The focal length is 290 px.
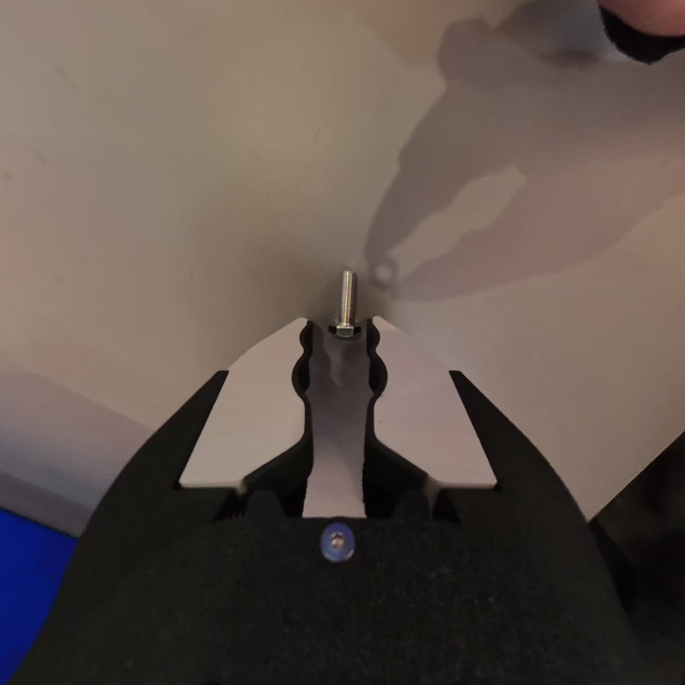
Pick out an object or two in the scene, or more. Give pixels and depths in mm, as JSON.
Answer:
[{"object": "pale table", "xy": [185, 185], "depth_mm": 127}, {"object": "silver bolt", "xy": [348, 297], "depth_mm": 135}]

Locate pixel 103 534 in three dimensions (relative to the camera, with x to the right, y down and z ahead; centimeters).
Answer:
(-4.4, 3.6, 5.3)

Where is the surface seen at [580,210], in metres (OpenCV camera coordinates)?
(0.111, -0.062, 0.134)

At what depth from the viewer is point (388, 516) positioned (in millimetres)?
177

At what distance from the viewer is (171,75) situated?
116 millimetres

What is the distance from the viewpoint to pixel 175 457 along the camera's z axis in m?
0.07

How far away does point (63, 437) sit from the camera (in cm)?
15.9

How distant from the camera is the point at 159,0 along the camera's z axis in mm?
109

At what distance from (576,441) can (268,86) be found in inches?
9.45

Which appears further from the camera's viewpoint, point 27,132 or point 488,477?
point 27,132

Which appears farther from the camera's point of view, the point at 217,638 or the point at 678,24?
the point at 678,24

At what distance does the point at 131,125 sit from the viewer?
0.12 metres

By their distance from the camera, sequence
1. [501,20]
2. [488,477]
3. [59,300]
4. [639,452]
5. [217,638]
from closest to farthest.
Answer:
1. [217,638]
2. [488,477]
3. [501,20]
4. [59,300]
5. [639,452]

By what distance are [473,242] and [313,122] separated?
0.09 metres

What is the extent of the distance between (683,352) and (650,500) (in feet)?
0.48

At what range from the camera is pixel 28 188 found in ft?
0.41

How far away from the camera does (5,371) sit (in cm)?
14.7

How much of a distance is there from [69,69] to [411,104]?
138 mm
